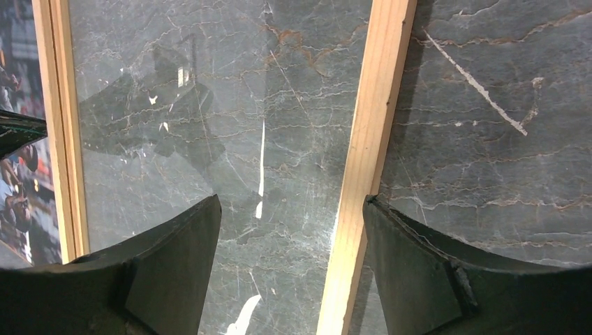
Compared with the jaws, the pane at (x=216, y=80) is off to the left.
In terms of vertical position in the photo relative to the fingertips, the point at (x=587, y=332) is further down.
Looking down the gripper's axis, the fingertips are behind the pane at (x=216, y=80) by 0.103 m.
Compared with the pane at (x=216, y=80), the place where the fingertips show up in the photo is lower.
